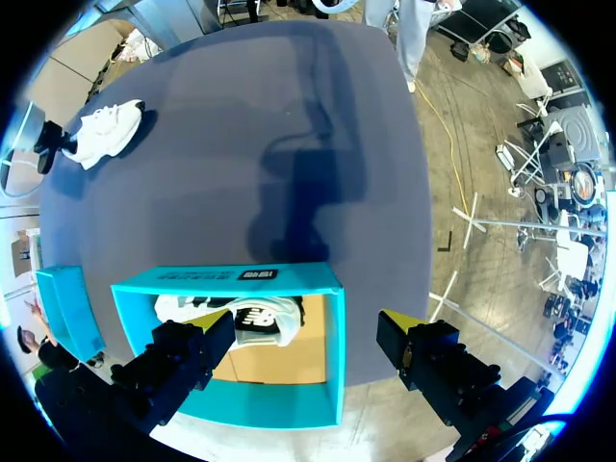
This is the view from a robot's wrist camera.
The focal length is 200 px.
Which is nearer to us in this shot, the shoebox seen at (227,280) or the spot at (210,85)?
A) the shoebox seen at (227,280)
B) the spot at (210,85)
A) the shoebox seen at (227,280)
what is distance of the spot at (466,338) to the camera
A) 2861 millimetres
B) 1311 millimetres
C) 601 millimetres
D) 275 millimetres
B) 1311 millimetres
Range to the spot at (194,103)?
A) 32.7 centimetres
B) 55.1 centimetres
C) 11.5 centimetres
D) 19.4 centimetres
A) 32.7 centimetres
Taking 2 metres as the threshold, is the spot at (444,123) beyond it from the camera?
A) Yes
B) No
B) No
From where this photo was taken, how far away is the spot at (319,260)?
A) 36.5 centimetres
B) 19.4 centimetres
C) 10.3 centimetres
A) 36.5 centimetres
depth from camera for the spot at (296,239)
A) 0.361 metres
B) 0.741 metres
A) 0.361 metres
